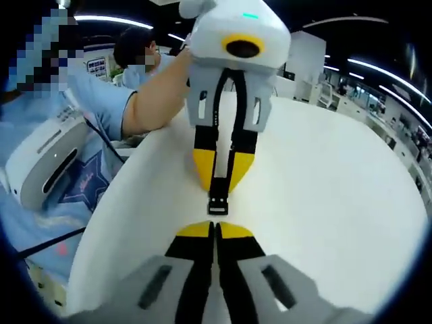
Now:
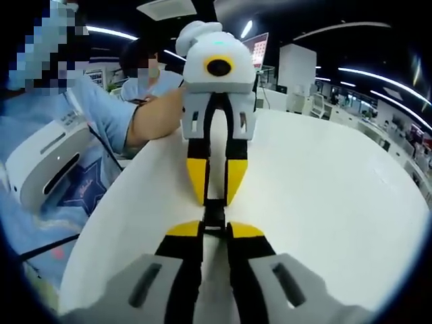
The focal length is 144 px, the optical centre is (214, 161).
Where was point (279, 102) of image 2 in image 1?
[287, 88]
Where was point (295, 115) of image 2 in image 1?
[302, 103]
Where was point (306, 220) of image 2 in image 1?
[309, 221]
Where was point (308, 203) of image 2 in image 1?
[312, 203]
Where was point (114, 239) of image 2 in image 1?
[120, 237]
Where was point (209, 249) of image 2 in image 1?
hidden
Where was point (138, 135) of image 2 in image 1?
[141, 125]
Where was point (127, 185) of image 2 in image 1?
[131, 179]
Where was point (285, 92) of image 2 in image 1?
[293, 78]
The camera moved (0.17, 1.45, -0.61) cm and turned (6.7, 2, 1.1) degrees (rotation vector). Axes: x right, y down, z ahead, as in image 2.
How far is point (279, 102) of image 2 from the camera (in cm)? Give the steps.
Same point in image 1: (287, 88)
Lens distortion: too large to triangulate
Depth by eye ≈ 178.3 cm
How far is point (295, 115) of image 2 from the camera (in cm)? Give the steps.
Same point in image 1: (302, 103)
Lens distortion: too large to triangulate
Depth by eye ≈ 59.1 cm
